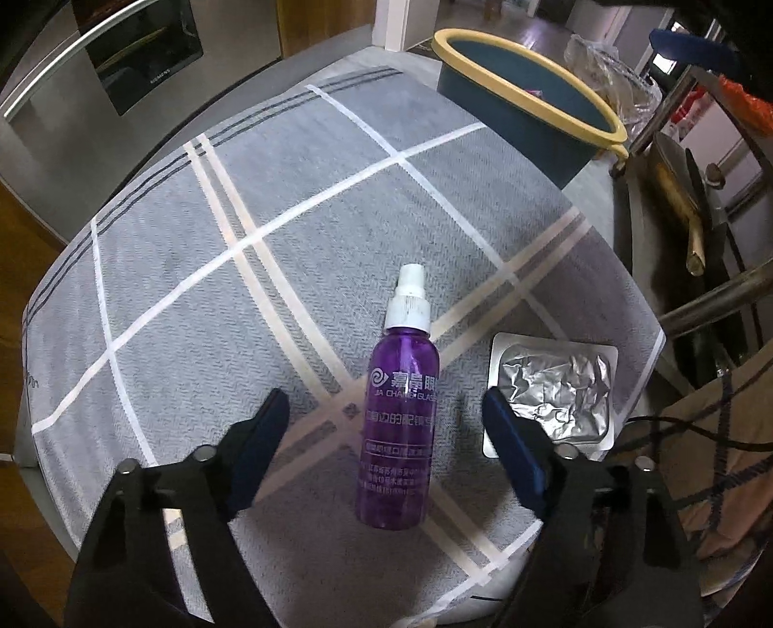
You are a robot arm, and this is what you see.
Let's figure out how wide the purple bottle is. 3.1 centimetres.
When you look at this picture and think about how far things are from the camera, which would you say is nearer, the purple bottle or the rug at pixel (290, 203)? The purple bottle.
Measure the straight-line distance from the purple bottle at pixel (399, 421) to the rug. 14.7 centimetres.
